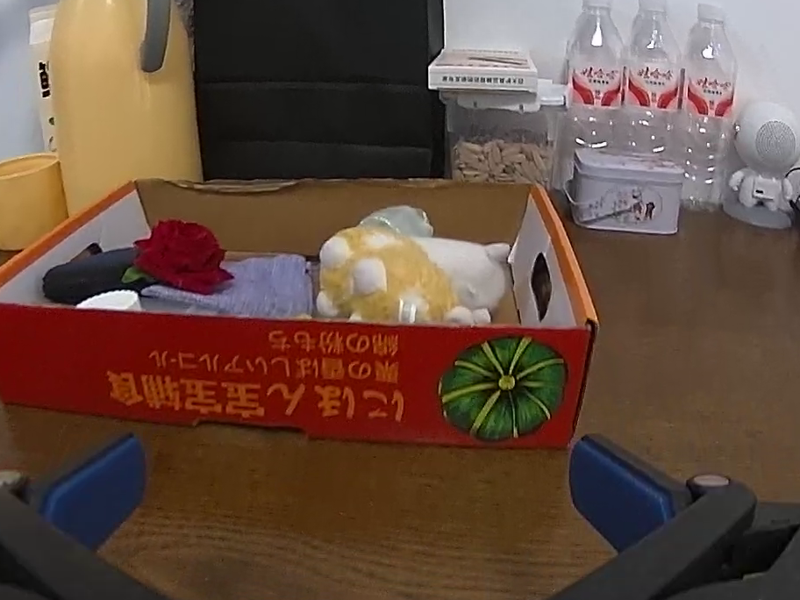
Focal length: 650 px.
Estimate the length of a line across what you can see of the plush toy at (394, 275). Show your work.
Real size ~ 11.7 cm
Edge pixels: (320, 269), (505, 286)
Apparent size = sqrt((505 - 320)**2 + (286 - 269)**2) = 186 px
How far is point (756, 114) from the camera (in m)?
0.58
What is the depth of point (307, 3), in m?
0.60
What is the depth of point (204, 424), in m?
0.33
